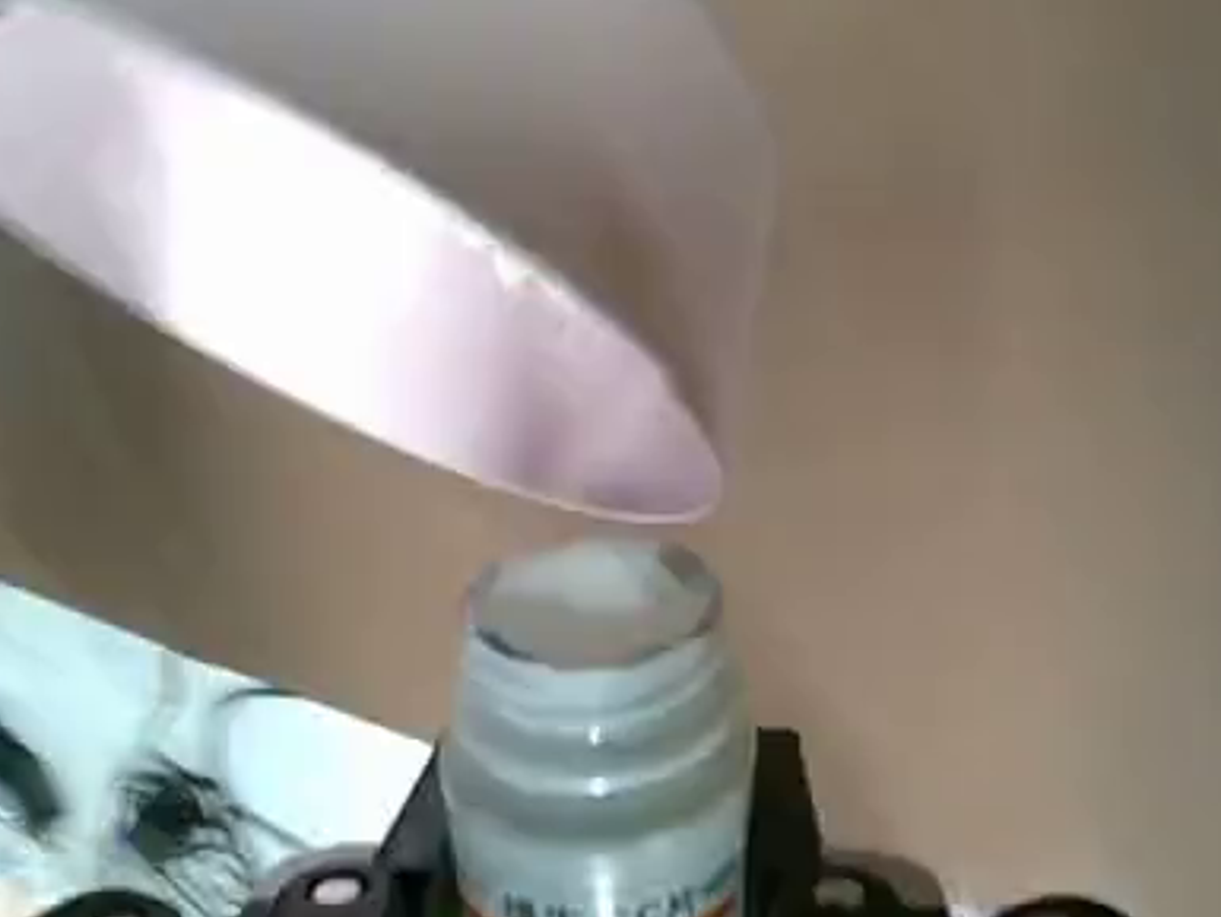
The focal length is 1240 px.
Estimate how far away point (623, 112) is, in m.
0.11
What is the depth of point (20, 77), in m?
0.16
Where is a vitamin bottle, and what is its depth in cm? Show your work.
Position in the image: (594, 832)
Edge pixels: (449, 829), (747, 838)
Apparent size = sqrt((747 - 449)^2 + (838 - 829)^2) = 298 px
Real size: about 3.0 cm
Depth = focal length * real size / apparent size = 1240 * 3.0 / 298 = 12.5 cm
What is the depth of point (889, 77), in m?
0.33
